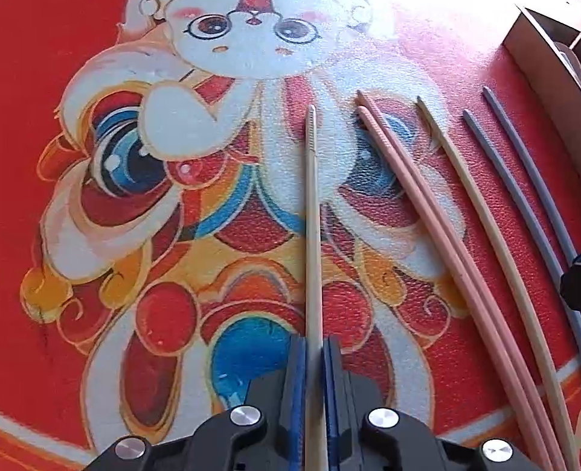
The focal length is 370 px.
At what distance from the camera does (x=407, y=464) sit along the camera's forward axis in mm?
61

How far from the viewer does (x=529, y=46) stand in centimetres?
21.2

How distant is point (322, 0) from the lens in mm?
229

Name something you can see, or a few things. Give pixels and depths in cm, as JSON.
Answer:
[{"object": "lone cream chopstick", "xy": [311, 210], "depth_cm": 15.4}]

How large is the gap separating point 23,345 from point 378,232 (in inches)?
6.16

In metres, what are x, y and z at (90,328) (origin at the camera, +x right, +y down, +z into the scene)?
(-0.076, 0.035, 0.124)

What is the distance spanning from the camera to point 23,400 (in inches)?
4.24

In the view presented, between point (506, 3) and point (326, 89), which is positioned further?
point (506, 3)

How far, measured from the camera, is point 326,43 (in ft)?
0.67

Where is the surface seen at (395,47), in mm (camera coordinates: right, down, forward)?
(66, -122, 213)

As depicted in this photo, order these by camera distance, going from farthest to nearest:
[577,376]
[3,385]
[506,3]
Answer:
[506,3]
[577,376]
[3,385]

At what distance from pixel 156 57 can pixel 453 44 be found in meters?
0.20

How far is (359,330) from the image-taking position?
136 mm

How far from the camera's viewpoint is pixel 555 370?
0.431 ft

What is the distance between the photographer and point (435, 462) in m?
0.06

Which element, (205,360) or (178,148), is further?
(178,148)

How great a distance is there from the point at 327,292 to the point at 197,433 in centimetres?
8.1

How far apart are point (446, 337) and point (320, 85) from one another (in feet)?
0.46
